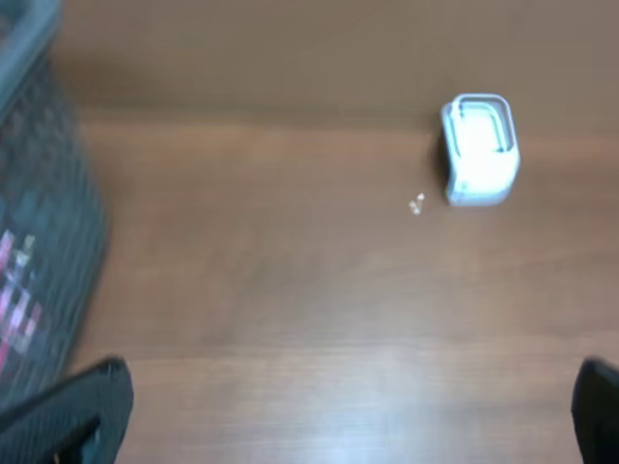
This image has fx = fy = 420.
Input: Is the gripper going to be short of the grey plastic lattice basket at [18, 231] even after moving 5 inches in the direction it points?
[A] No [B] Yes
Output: [B]
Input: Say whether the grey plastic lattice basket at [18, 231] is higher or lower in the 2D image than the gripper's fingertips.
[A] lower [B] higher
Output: [B]
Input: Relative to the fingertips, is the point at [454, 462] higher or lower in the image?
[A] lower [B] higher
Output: [A]
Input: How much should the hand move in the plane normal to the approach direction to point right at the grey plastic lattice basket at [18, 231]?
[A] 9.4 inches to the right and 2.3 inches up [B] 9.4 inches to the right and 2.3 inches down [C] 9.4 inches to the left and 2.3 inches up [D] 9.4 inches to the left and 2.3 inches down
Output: [D]
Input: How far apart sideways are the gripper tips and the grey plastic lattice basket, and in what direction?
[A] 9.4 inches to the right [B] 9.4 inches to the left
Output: [B]
